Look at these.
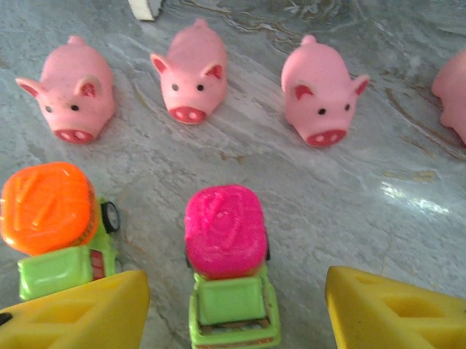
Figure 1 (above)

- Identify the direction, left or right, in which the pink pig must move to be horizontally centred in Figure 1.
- Left
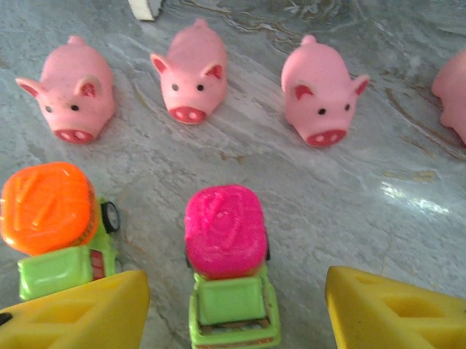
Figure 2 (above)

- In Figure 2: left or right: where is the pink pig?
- Right
